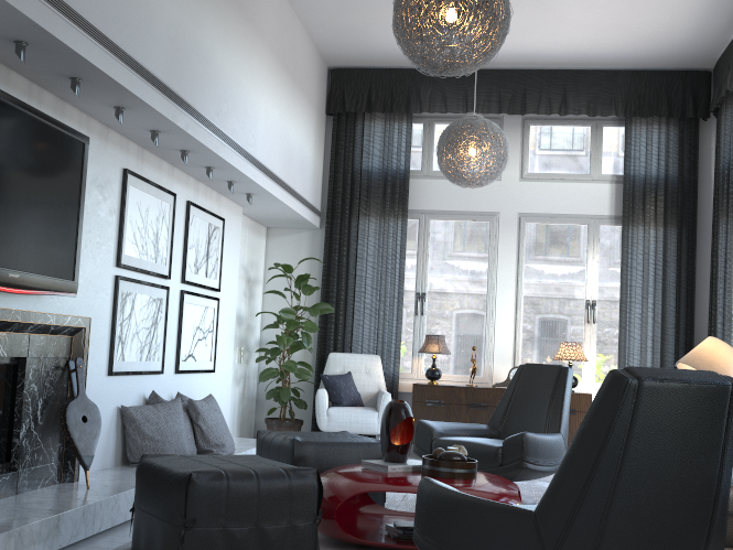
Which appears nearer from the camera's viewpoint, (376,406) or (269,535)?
(269,535)

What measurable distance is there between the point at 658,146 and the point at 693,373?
5920mm

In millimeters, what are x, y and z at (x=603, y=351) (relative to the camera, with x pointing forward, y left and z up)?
(8134, -1963, -630)

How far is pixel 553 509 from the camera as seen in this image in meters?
2.52

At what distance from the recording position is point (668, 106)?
26.4 ft

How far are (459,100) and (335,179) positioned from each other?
4.09 ft

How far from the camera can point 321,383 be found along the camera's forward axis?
8083 mm

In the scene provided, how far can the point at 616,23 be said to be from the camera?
711 cm

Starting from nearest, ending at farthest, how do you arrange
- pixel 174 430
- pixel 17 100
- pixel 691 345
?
pixel 17 100 < pixel 174 430 < pixel 691 345

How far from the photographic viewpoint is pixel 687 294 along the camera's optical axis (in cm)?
798

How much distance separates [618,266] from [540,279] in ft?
2.13

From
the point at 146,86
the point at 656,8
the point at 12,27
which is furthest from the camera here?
the point at 656,8

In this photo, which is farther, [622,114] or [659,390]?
[622,114]

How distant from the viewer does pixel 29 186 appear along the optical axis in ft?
12.7

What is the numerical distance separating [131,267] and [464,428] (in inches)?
86.7

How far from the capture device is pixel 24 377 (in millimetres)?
4088

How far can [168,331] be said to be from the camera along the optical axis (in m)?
5.90

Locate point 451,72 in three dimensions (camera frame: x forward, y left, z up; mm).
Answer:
(4143, -359, 860)

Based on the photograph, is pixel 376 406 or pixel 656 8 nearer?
pixel 656 8

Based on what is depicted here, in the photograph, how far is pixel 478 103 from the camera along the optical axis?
27.0 ft

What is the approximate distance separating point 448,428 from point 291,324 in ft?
6.97

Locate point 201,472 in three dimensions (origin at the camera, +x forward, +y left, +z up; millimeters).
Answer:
(3450, 585, -698)

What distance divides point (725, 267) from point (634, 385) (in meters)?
5.32
